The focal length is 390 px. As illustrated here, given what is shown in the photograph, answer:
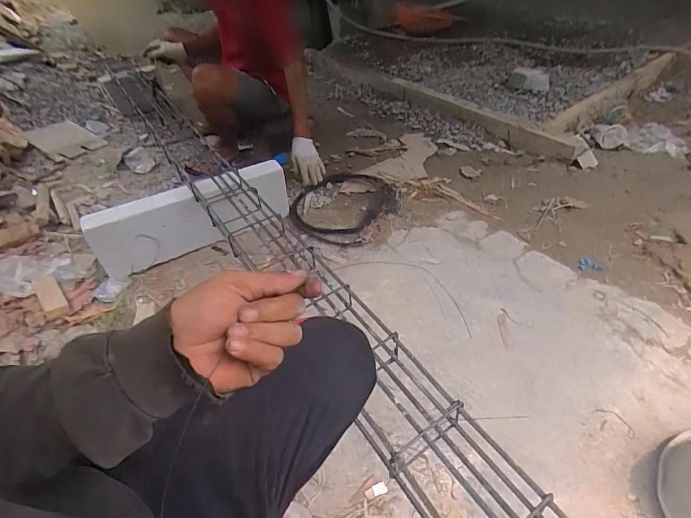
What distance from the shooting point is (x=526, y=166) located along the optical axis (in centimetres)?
155.2

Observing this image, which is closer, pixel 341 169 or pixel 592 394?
pixel 592 394

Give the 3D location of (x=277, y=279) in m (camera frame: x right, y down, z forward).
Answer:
(-0.054, 0.017, 0.312)

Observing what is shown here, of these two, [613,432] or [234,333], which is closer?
[234,333]

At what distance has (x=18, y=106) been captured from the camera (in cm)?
199.9

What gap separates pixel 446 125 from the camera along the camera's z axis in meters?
1.862

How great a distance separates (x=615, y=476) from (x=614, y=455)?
40 mm

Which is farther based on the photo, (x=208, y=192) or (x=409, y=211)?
(x=409, y=211)

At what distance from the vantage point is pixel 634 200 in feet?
4.491

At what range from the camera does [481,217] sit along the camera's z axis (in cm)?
134.6

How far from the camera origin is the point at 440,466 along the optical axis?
757mm

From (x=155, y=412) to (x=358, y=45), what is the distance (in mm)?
2636

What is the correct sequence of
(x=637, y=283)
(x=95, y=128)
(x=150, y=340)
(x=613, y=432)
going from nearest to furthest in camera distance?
(x=150, y=340) → (x=613, y=432) → (x=637, y=283) → (x=95, y=128)

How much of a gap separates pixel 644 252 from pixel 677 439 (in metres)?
0.619

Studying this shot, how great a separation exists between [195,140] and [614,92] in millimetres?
1912

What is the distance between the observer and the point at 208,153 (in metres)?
1.385

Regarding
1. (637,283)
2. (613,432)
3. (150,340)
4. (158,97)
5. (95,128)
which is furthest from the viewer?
(95,128)

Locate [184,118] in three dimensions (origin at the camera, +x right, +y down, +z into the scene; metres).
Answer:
(-0.636, -0.555, 1.549)

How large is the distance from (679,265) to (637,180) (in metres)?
0.469

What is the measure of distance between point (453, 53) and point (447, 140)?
75.4 centimetres

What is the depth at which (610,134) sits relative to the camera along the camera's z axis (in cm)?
157.9

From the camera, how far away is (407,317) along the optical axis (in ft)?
3.378

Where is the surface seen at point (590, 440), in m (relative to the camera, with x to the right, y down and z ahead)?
(0.487, 0.362, 0.779)
